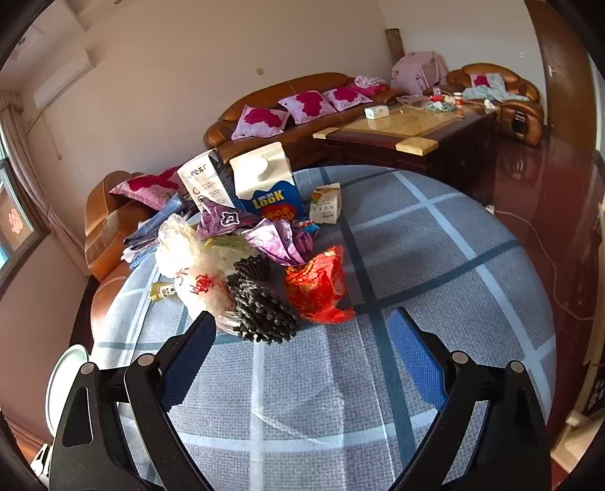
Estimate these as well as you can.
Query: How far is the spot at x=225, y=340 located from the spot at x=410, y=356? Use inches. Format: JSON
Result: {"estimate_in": 7.1}
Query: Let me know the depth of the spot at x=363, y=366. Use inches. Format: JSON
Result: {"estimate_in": 6.0}
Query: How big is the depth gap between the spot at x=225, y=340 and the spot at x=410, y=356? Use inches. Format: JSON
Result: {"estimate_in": 5.0}
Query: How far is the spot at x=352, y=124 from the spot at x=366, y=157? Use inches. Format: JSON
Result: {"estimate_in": 15.2}
